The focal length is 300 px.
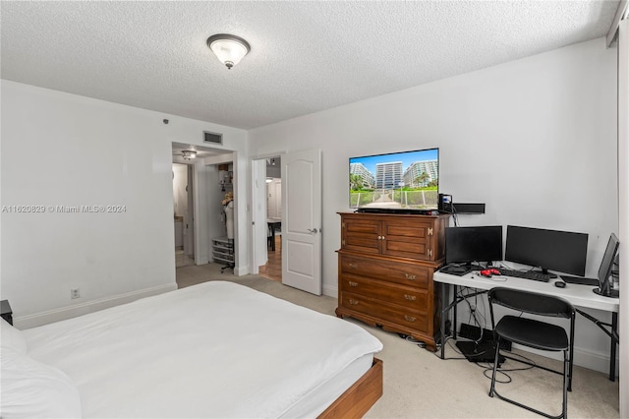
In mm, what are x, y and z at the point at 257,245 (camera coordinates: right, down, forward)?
(-1062, 663, 5469)

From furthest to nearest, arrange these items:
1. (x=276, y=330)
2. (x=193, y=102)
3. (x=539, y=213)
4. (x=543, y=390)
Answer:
(x=193, y=102), (x=539, y=213), (x=543, y=390), (x=276, y=330)

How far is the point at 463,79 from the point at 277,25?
195 centimetres

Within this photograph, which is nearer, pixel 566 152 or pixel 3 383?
pixel 3 383

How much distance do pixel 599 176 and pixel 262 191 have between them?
14.9 ft

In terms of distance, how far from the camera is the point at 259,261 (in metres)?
5.63

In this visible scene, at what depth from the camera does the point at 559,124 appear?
8.11 ft

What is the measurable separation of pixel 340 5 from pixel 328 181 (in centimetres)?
247

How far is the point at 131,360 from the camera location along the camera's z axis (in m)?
1.44

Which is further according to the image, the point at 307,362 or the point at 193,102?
the point at 193,102

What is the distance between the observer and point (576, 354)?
2451 millimetres

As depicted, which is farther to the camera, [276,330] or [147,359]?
[276,330]

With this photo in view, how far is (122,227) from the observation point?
3.82m

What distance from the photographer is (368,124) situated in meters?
3.72

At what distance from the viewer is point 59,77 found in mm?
2922

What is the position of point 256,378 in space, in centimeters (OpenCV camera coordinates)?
(-26, 74, 130)

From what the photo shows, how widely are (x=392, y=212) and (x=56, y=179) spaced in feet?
12.2

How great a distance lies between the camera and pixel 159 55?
8.19 feet

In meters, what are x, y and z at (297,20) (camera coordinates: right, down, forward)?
(-0.12, -1.29, 2.02)

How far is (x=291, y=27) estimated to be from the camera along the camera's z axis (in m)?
2.10

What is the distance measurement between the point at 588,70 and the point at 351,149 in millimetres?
2310

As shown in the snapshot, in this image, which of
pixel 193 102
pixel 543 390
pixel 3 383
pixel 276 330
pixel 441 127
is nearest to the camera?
pixel 3 383

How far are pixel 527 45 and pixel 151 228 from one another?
4.61 metres
